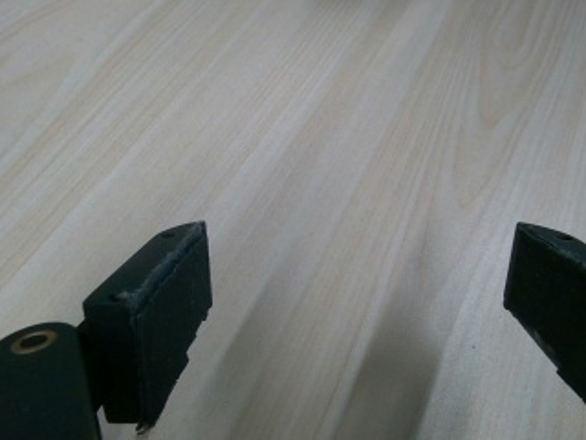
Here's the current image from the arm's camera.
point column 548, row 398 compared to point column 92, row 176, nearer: Point column 548, row 398
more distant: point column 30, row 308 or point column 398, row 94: Point column 398, row 94
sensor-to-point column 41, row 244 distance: 136 mm
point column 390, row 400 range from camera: 116 mm
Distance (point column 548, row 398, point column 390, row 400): 50 mm
